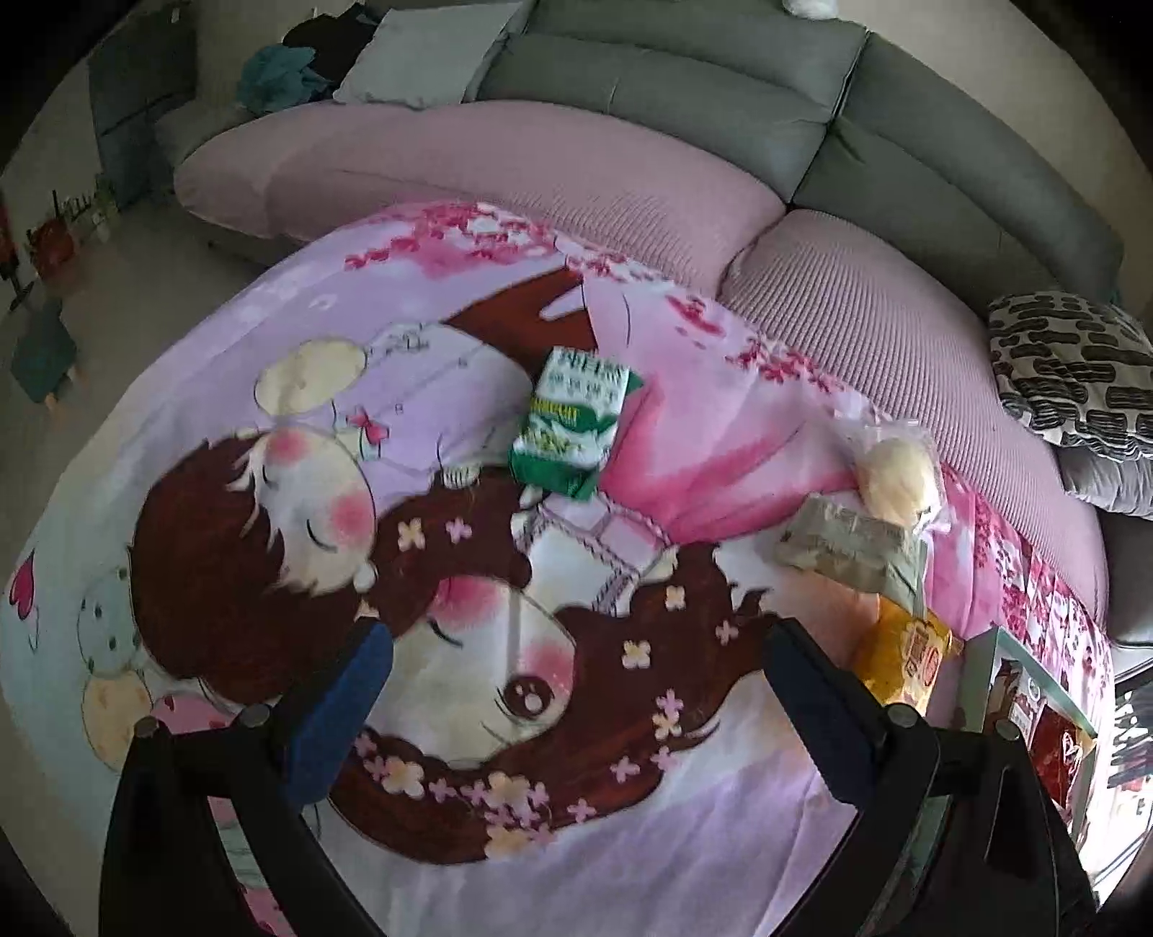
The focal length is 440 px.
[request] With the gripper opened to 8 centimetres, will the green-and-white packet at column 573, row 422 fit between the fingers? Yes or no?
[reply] yes
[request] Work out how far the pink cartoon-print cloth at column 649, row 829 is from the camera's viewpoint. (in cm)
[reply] 13.8
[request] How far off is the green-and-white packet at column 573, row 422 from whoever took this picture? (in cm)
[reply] 19.3
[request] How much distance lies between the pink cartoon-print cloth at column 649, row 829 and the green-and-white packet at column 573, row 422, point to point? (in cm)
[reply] 17.7
